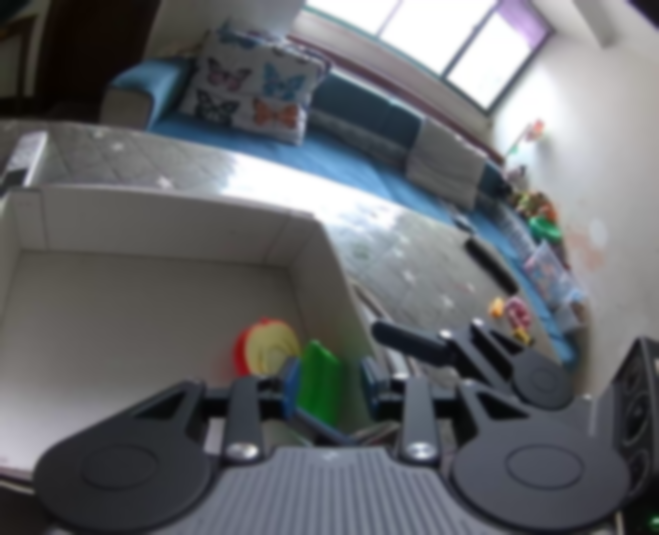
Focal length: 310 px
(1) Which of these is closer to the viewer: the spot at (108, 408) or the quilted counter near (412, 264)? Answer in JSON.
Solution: {"result": "spot at (108, 408)"}
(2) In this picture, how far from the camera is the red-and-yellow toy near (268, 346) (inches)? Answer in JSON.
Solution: {"result_in": 8.1}
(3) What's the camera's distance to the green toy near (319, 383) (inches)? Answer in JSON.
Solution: {"result_in": 7.9}
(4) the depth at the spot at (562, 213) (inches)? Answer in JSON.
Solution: {"result_in": 69.1}
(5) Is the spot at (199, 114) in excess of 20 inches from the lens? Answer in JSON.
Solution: {"result": true}
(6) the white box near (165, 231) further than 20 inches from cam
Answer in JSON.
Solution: {"result": false}
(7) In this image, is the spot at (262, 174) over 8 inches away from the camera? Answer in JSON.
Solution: {"result": true}
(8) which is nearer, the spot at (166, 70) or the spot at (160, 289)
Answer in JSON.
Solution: {"result": "spot at (160, 289)"}
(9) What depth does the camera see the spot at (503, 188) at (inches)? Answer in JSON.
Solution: {"result_in": 81.5}
